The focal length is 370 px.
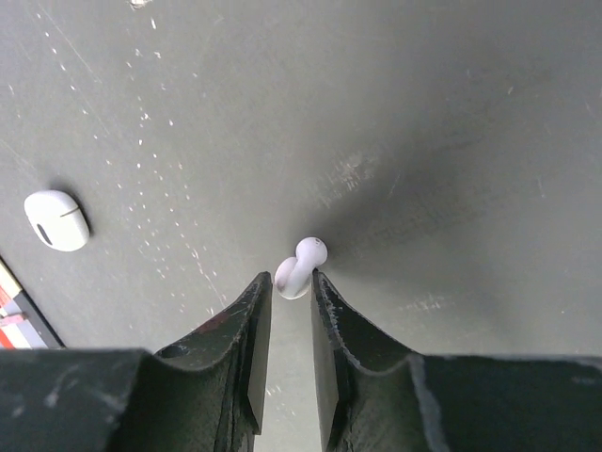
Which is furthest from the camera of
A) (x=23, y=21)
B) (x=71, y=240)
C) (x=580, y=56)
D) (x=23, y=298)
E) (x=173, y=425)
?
(x=23, y=298)

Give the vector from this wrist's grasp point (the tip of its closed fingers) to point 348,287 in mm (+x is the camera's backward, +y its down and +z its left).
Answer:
(-4, 4, -23)

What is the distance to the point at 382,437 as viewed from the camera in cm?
5.0

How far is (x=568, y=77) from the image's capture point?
8.5 centimetres

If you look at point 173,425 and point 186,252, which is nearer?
point 173,425

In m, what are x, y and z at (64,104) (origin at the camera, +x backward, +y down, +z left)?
(-0.217, -0.074, 0.141)

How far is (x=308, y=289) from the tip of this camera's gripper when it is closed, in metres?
0.021

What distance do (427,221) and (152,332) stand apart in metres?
0.250

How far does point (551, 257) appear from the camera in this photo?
4.09 inches

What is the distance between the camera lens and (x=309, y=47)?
117mm

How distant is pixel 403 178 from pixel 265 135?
0.185 ft

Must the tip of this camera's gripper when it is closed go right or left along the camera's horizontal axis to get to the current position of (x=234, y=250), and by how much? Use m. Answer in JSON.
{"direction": "left", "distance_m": 0.030}

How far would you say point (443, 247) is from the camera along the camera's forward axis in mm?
121

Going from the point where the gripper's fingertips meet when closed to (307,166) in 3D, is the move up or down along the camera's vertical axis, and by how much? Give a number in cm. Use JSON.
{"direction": "up", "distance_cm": 4.4}

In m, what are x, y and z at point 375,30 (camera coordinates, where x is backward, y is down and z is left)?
(-0.104, -0.057, -0.021)

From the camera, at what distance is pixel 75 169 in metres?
0.245

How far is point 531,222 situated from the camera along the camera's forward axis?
103 mm

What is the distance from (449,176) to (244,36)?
0.085 metres

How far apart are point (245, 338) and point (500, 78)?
0.296 feet

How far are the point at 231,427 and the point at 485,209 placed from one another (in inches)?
3.54

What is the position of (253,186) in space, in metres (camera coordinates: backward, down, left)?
(-0.159, -0.018, 0.020)

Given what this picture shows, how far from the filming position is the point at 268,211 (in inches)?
6.30

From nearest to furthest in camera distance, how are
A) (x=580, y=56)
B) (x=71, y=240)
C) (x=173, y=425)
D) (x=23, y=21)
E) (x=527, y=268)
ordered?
(x=173, y=425) → (x=580, y=56) → (x=527, y=268) → (x=23, y=21) → (x=71, y=240)

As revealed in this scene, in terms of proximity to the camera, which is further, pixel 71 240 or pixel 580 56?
pixel 71 240

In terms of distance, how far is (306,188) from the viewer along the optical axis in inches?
5.64

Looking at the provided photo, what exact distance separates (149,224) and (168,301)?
0.061 meters

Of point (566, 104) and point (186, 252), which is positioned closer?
point (566, 104)
